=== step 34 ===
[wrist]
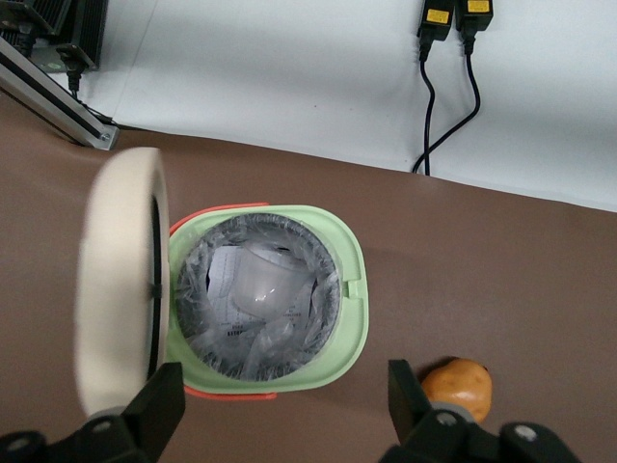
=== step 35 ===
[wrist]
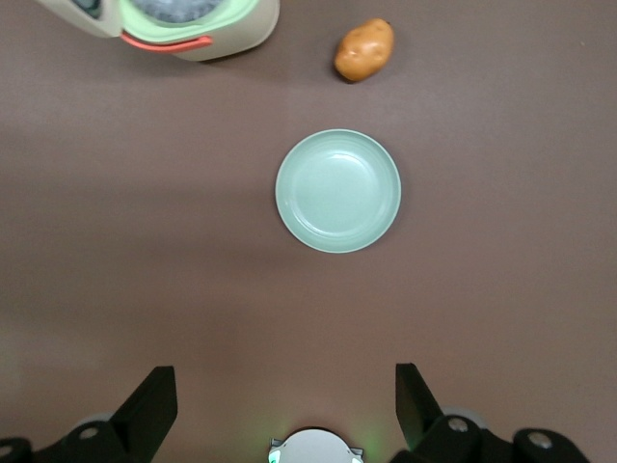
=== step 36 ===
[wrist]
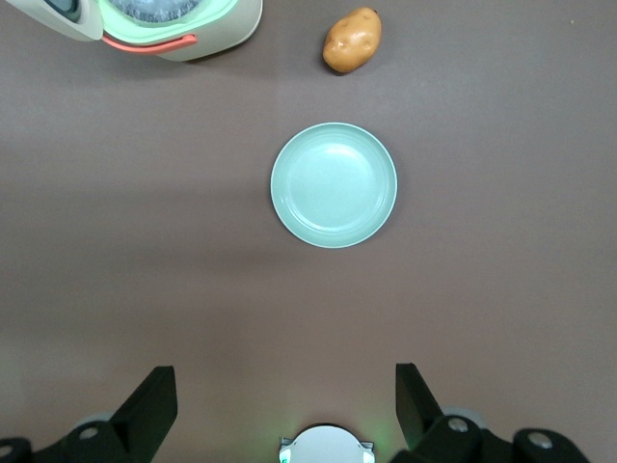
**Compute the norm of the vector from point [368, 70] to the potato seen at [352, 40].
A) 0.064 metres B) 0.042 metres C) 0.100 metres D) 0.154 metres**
A

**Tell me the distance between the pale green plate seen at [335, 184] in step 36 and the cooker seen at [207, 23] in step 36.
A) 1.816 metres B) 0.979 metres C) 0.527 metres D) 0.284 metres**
D

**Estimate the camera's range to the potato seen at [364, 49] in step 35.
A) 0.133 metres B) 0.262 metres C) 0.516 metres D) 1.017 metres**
C

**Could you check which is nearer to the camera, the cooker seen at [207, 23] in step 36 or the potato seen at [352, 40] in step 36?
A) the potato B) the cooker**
B

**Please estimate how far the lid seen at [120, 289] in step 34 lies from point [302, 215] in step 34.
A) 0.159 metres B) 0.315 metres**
A

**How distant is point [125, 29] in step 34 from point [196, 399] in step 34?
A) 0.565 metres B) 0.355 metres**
A

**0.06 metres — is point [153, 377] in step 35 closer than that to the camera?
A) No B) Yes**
A

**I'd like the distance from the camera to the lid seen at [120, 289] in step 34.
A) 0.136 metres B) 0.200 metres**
B

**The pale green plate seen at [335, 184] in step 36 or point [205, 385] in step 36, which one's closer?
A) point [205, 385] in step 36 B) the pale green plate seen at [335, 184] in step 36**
B

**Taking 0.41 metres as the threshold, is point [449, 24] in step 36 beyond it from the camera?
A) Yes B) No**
A

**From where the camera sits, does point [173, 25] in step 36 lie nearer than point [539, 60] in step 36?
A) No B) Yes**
B

